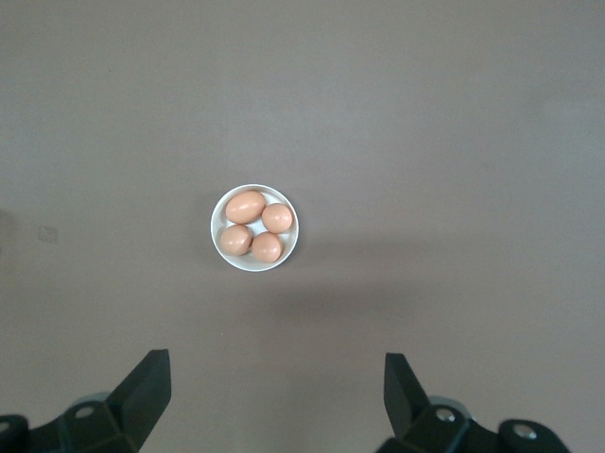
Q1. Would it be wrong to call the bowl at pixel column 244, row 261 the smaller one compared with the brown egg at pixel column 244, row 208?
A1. yes

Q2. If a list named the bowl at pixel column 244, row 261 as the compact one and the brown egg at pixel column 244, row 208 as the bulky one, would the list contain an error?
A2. yes

